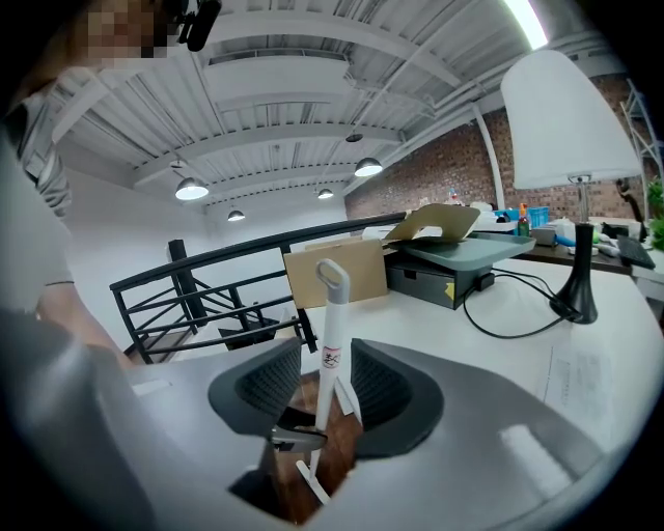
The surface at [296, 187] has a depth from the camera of 6.0 m.
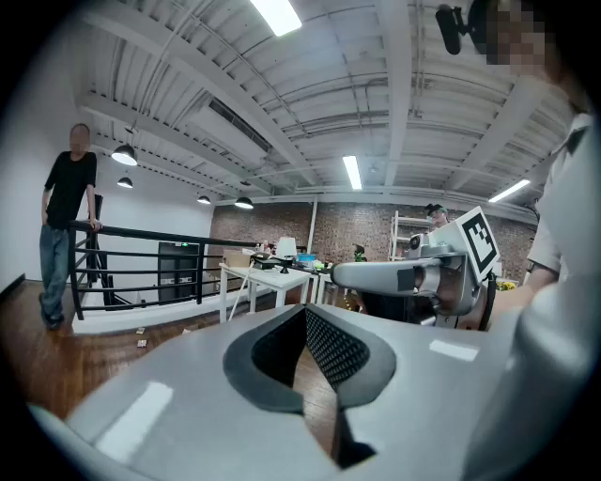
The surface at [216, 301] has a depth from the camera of 1.7 m.
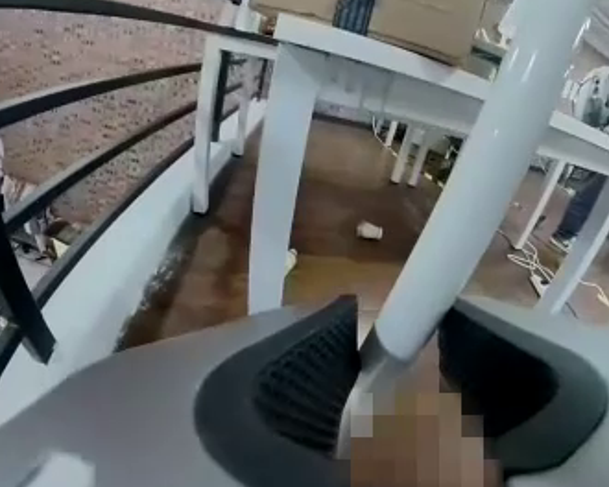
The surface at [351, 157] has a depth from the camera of 2.2 m.
